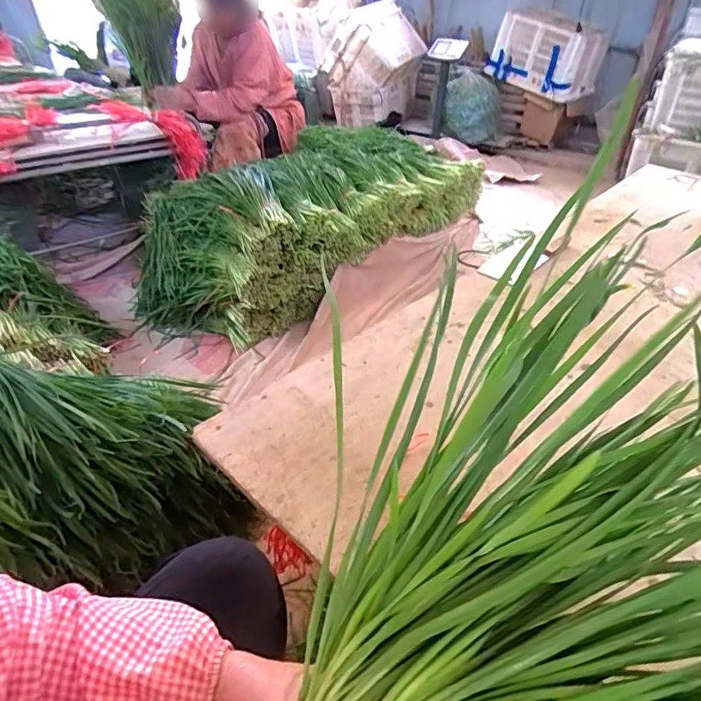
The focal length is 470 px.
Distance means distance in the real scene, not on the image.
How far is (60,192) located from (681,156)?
294.5 cm

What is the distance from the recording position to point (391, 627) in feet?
0.959

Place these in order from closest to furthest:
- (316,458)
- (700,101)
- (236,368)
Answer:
1. (316,458)
2. (236,368)
3. (700,101)

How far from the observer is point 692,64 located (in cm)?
203.0

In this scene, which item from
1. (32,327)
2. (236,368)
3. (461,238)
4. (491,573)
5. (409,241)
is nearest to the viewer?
(491,573)

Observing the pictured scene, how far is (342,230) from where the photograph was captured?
1.382 m

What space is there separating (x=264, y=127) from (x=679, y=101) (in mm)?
1876

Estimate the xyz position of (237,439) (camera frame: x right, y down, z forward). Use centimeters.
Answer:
(-14.4, 11.4, 60.4)

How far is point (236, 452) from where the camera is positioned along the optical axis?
587 millimetres

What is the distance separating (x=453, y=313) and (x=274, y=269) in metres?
0.606

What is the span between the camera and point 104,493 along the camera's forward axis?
2.228ft

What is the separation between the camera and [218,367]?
4.332ft

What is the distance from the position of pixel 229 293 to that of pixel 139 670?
1.115 m

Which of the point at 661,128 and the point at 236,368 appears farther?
the point at 661,128

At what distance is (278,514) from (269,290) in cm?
86.7

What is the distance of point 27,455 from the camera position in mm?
655

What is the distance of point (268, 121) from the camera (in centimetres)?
193.9

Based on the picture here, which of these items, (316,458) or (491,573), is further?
(316,458)

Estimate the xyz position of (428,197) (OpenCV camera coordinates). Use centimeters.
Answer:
(26.3, -51.8, 159.6)

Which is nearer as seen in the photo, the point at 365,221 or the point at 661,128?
the point at 365,221

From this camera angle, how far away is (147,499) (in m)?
0.715

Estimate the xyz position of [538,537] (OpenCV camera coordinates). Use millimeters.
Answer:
(114, 114, 288)

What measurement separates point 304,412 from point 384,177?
47.87 inches
